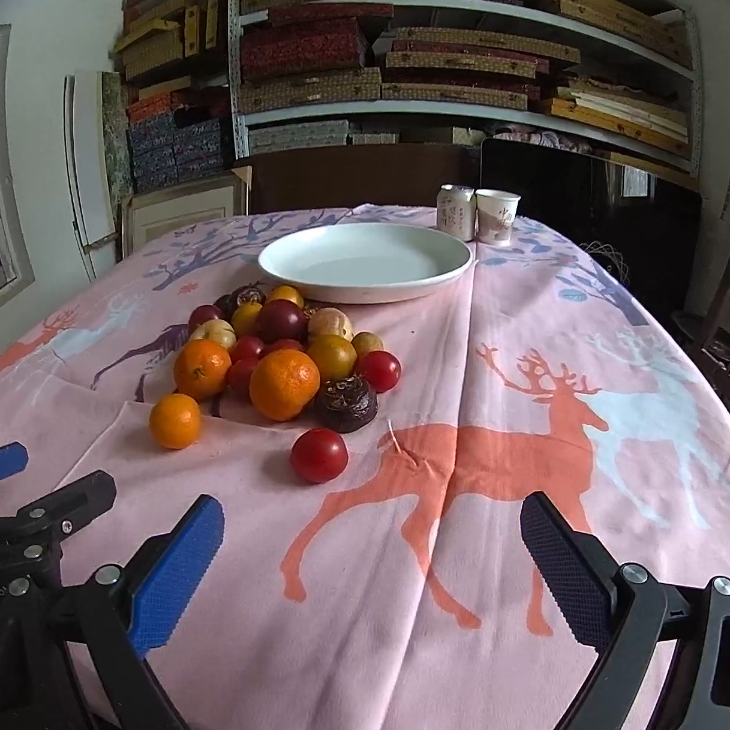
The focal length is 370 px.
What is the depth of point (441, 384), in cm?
26.5
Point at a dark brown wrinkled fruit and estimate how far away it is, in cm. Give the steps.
Position in the image: (347, 404)
Edge pixels: (315, 413), (377, 397)
Span in the image = sqrt((377 - 315)^2 + (413 - 397)^2) = 64 px
True span: about 4.1 cm
Distance from the camera = focal length * true span / span in the image = 370 * 4.1 / 64 = 23.7 cm
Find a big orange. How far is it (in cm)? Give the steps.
Position in the image: (287, 380)
Edge pixels: (260, 411), (306, 355)
Span in the image = sqrt((306 - 260)^2 + (411 - 355)^2) = 72 px
True span: about 4.6 cm
Distance from the camera = focal length * true span / span in the image = 370 * 4.6 / 72 = 23.6 cm
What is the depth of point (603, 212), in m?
1.031
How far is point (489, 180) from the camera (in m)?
1.063
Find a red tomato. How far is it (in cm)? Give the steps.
Position in the image: (320, 456)
Edge pixels: (300, 475), (340, 435)
Span in the image = sqrt((340 - 300)^2 + (475 - 435)^2) = 57 px
True span: about 3.1 cm
Distance from the camera = focal length * true span / span in the image = 370 * 3.1 / 57 = 20.1 cm
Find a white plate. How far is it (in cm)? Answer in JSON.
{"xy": [363, 261], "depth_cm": 46.3}
